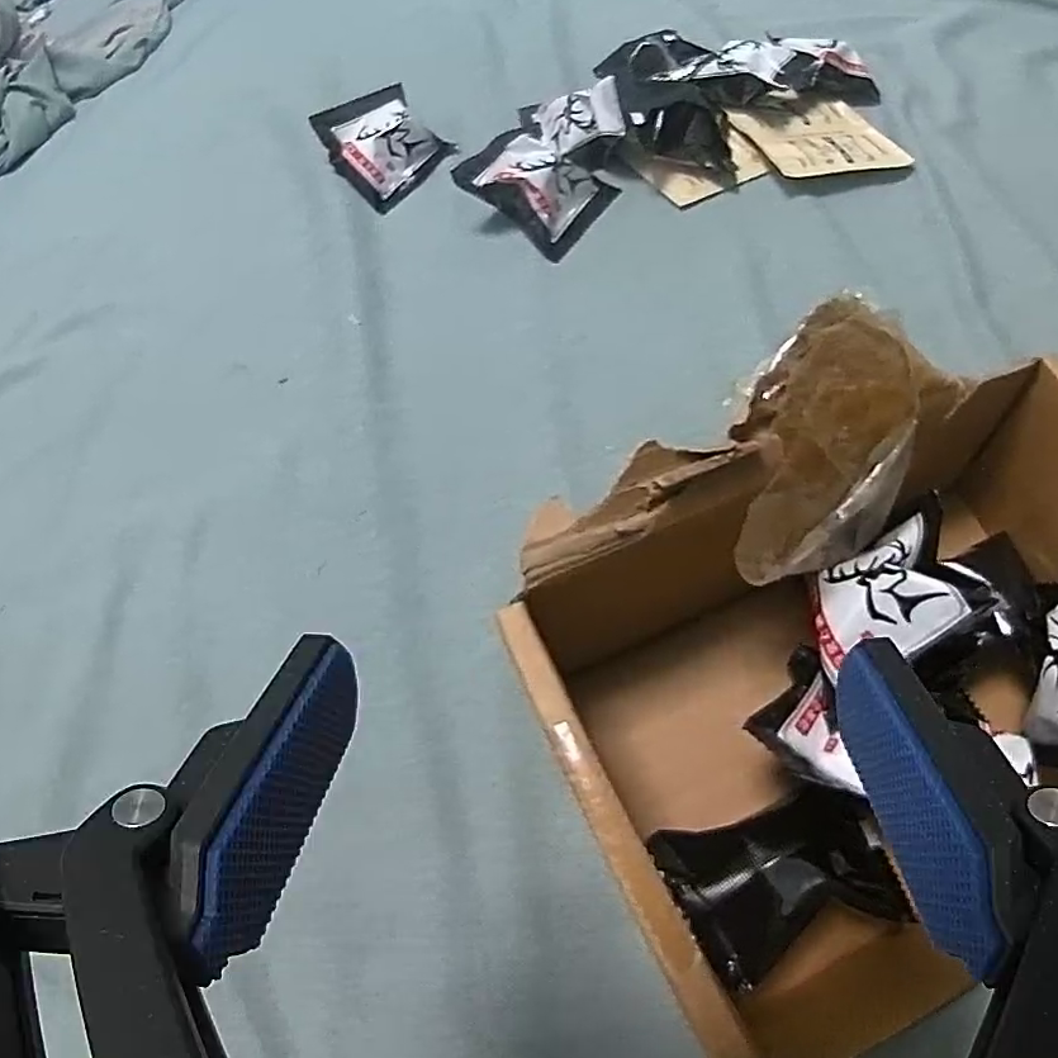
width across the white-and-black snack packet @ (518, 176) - 3.6cm
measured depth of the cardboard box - 23.6cm
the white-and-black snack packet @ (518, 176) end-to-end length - 6.1cm
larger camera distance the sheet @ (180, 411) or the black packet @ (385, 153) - the black packet
